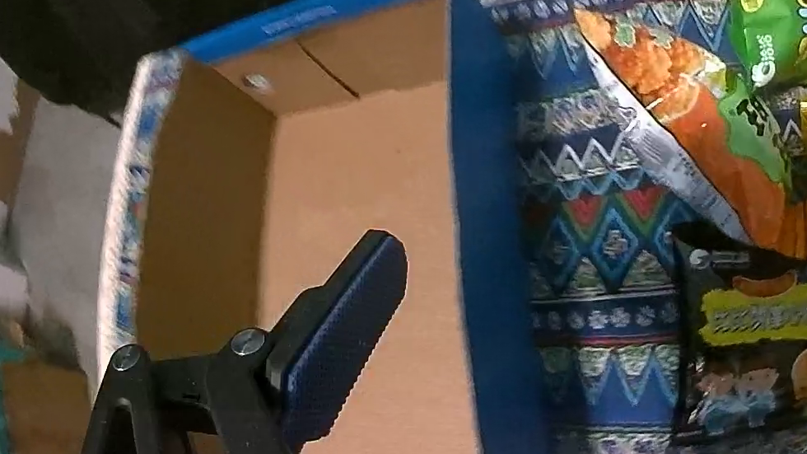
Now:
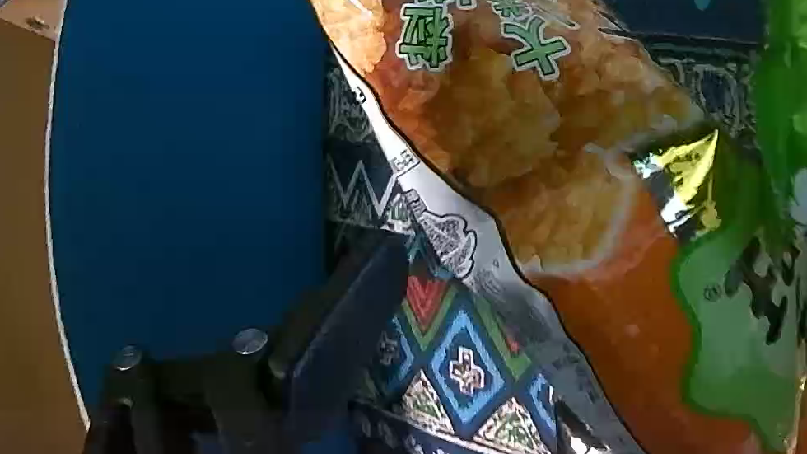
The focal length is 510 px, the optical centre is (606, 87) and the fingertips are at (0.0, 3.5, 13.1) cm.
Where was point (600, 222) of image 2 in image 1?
[688, 99]
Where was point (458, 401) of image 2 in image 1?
[610, 266]
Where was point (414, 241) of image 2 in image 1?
[579, 182]
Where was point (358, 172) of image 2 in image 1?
[539, 155]
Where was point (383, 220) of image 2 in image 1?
[558, 176]
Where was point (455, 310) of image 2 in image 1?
[608, 208]
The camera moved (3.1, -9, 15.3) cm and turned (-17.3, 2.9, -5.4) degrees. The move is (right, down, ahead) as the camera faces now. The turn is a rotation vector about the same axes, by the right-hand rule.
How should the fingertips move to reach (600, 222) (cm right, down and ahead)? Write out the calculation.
Match in image 1: (688, 99)
Lens distortion: small
Without the rotation = (688, 99) rotated by (17.3, -2.9, 5.4) degrees = (670, -51)
Disparity in y = -51 - 222 = -273 px
Pixels from centre = -51 - 87 = -138 px
Depth = (focal length * move down - pixels from centre * move ahead) / disparity = (510 * (-9) - (-138) * 15.3) / (-273) = (-4590 - (-2111.4)) / (-273) = -2478.6 / (-273) = 9.1 cm
Right of the camera = (x - centre x) * depth / focal length = (600 - 606) * 9.1 / 510 = -0.1 cm
Down from the camera = (y - centre y) * depth / focal length = (222 - 87) * 9.1 / 510 = 2.4 cm
Offset = (right, down, depth) - fingertips = (-0.1, 2.4, 9.1) - (0.0, 3.5, 13.1) = (-0.1, -1.1, -4.0) cm
Is that point where the fingertips would close? no
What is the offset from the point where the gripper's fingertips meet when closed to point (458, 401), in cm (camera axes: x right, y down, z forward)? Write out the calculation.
Match in image 1: (610, 266)
Lens distortion: too large to triangulate
Estimated depth ~ 14.1 cm
Right of the camera ~ -4.9 cm
Down from the camera ~ 10.5 cm
Offset = (right, down, depth) - fingertips = (-4.9, 10.5, 14.1) - (0.0, 3.5, 13.1) = (-4.9, 7.0, 1.0) cm
Is that point where the fingertips would close? no
